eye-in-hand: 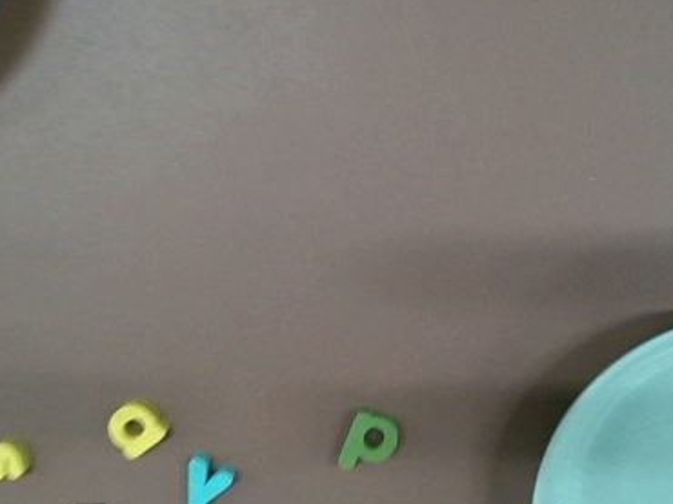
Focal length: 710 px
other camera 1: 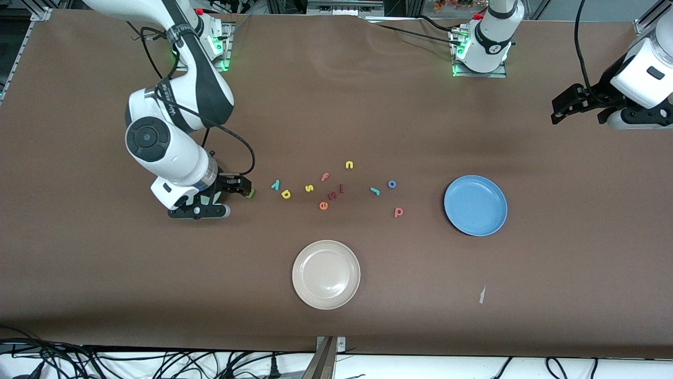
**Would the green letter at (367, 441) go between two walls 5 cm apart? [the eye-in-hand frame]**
yes

